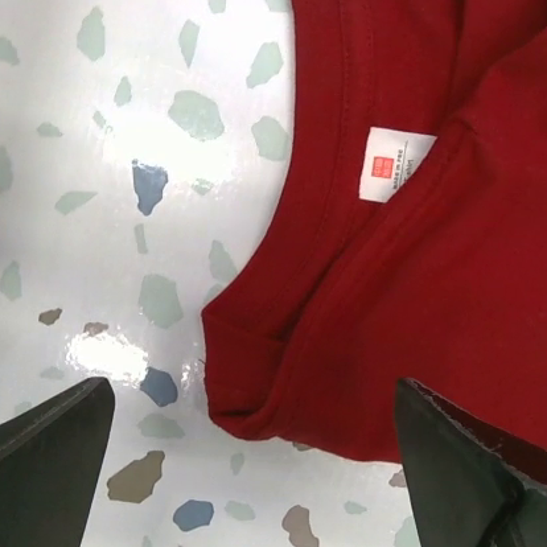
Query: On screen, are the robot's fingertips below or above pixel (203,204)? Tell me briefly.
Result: The robot's fingertips appear below pixel (203,204) in the image.
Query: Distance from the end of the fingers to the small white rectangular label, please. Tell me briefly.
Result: Looks like 96 mm.
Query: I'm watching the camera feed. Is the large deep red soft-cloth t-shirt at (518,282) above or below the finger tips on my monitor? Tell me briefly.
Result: In the image, the large deep red soft-cloth t-shirt at (518,282) is above the finger tips.
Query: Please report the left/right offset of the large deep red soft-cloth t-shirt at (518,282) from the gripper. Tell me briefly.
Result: Maybe 93 mm right.
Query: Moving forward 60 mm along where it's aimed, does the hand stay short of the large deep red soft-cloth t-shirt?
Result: No.
